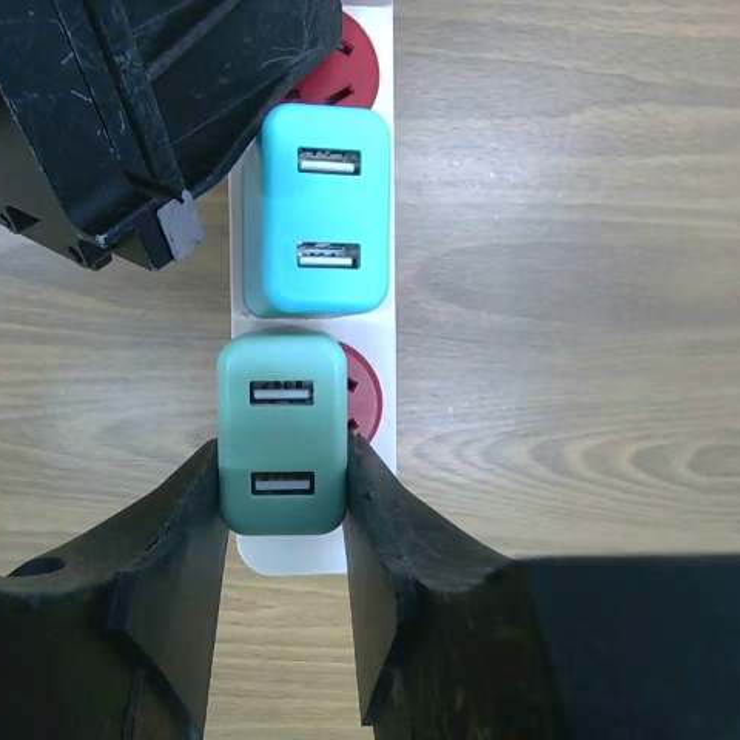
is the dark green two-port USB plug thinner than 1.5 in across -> Yes
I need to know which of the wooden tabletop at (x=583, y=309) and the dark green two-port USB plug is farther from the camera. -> The wooden tabletop is farther.
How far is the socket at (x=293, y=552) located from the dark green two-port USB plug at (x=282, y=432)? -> About 2.4 in, straight-line.
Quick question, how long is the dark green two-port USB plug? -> Maybe 1.7 in.
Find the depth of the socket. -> Its depth is about 6.9 in.
